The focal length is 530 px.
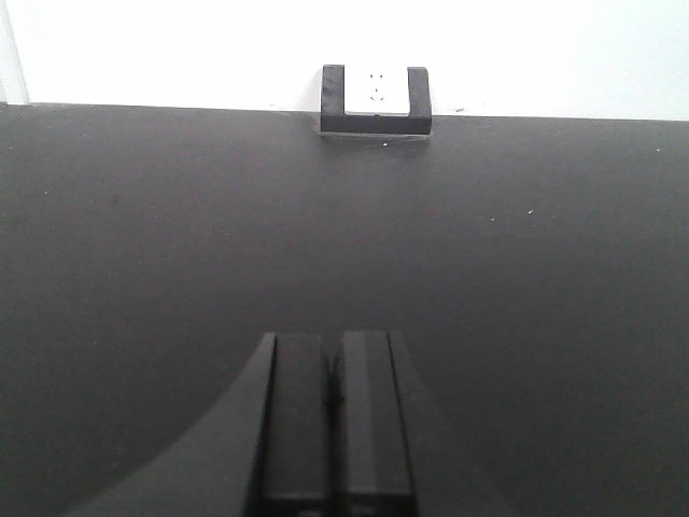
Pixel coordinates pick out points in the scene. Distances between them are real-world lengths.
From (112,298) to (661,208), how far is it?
0.517 m

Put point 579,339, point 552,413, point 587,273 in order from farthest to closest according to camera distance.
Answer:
point 587,273 → point 579,339 → point 552,413

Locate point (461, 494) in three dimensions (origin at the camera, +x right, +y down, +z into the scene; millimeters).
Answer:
(18, 35, 72)

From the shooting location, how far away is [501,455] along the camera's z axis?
0.884 feet

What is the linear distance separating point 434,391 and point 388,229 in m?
0.198

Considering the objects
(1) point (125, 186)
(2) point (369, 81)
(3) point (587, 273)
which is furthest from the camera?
(2) point (369, 81)

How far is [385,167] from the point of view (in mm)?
612

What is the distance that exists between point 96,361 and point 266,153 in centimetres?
36.5

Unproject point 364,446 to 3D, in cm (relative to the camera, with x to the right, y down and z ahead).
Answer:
(0.5, 3.2, 8.2)

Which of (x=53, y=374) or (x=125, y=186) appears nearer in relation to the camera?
(x=53, y=374)

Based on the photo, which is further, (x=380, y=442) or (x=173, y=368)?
(x=173, y=368)

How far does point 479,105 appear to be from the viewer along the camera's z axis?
0.781 m

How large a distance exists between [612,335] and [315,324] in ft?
0.653

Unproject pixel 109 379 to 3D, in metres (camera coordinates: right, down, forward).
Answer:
(-0.129, 0.084, 0.312)

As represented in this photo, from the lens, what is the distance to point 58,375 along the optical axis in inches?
12.34

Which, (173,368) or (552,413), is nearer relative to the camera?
(552,413)

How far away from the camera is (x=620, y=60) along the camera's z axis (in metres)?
0.749

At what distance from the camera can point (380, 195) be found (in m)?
0.544

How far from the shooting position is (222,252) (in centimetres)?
43.9

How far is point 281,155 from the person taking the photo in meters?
0.632

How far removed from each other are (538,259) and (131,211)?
36.6 cm

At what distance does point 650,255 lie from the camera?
0.452m

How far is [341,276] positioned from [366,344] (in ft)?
1.002
